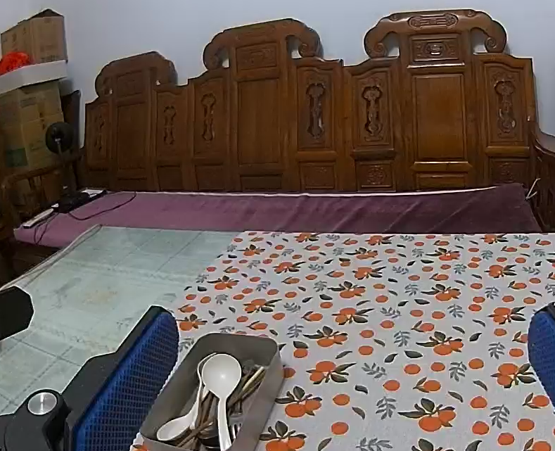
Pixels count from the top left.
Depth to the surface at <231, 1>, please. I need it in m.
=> 1.673m.
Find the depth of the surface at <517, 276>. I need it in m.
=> 0.688m.
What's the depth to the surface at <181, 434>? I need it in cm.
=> 48.7cm.
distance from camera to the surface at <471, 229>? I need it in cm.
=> 113.0cm.
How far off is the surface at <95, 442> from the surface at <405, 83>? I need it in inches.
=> 62.0in.
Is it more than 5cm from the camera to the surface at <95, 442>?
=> Yes.
